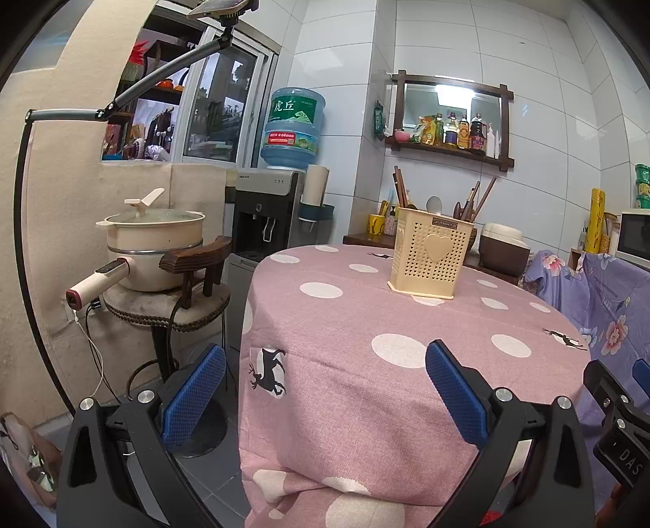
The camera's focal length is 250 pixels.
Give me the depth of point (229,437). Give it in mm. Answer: The depth is 685 mm.
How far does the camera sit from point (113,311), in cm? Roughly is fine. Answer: Around 43 cm.
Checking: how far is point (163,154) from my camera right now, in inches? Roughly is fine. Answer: Point (163,154) sits about 31 in away.
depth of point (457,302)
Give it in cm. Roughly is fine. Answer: It's about 43 cm away.
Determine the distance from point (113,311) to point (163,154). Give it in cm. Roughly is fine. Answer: roughly 69 cm
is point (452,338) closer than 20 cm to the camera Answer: No
